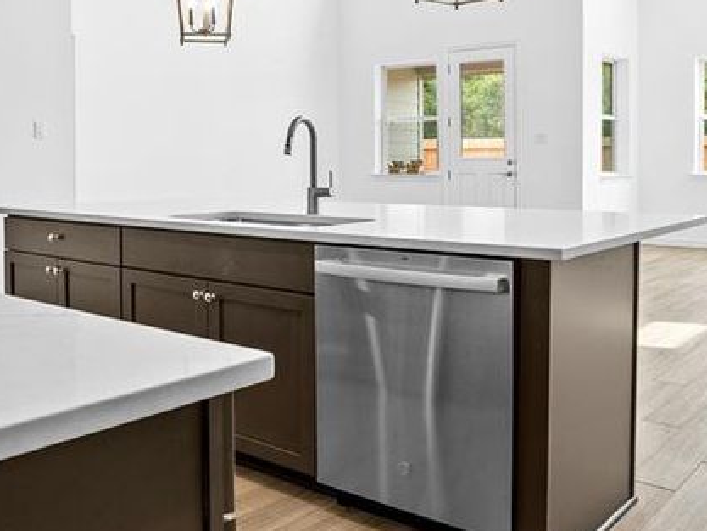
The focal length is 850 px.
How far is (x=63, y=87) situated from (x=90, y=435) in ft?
16.4

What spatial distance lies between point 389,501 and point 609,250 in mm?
916

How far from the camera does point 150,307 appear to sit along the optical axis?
9.61ft

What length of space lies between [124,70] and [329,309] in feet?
15.1

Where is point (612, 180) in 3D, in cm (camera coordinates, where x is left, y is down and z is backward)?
(-257, -87, -855)

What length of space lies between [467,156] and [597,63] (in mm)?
1522

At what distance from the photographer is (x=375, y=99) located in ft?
29.5

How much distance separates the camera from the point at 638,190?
30.0ft

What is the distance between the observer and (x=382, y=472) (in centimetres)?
242

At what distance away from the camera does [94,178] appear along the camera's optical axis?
20.3 feet

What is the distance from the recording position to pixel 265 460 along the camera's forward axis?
109 inches

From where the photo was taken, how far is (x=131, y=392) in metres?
0.79

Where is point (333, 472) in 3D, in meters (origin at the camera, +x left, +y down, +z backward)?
(0.07, 0.59, -2.55)

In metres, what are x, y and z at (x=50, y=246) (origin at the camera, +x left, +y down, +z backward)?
(1.21, -0.08, -3.33)

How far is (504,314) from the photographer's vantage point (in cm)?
211

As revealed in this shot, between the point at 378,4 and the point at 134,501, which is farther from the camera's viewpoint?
the point at 378,4

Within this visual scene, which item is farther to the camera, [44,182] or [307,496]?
[44,182]

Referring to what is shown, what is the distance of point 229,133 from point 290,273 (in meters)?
5.23

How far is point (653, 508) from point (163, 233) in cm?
175

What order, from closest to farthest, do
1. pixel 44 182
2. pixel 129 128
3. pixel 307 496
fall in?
1. pixel 307 496
2. pixel 44 182
3. pixel 129 128

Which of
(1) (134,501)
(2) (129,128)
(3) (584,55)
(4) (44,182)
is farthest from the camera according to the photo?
(3) (584,55)

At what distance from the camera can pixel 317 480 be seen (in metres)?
2.60
